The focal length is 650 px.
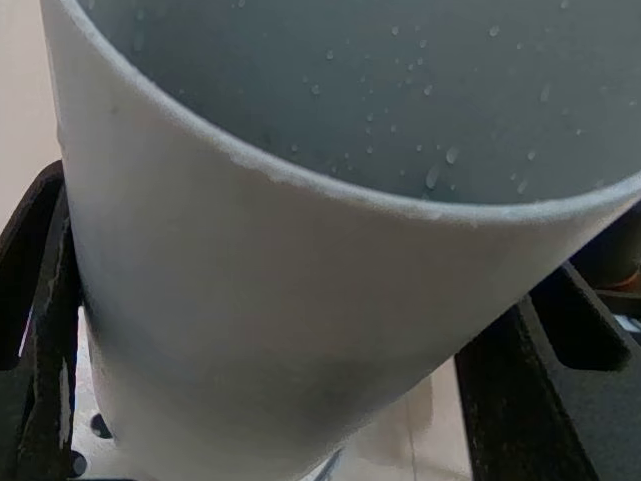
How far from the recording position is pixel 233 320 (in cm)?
7.2

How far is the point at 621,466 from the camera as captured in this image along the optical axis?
81 mm

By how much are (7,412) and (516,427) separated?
0.066 meters

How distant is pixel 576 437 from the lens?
0.084m

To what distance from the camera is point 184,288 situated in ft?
0.233

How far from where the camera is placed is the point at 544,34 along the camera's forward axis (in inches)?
3.89

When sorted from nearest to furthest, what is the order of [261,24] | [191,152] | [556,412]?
[191,152] → [556,412] → [261,24]

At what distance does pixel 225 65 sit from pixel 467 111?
0.148ft

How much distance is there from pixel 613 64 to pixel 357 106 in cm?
5.0

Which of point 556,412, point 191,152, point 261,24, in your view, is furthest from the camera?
point 261,24

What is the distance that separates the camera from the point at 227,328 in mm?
75

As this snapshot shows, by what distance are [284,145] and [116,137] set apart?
0.081 meters

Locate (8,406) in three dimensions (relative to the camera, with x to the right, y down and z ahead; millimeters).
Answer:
(-37, 20, 73)

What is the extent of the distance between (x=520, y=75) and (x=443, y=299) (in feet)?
0.162

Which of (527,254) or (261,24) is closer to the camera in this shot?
(527,254)

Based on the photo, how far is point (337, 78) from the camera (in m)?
0.127

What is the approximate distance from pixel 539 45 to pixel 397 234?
5.8 cm

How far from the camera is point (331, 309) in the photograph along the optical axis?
0.067 m

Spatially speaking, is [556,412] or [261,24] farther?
[261,24]

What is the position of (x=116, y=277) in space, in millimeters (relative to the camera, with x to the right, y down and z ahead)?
(-25, 5, 79)

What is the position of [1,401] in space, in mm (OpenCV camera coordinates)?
(-38, 19, 74)

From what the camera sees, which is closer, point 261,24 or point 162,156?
point 162,156

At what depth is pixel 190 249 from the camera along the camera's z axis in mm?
65
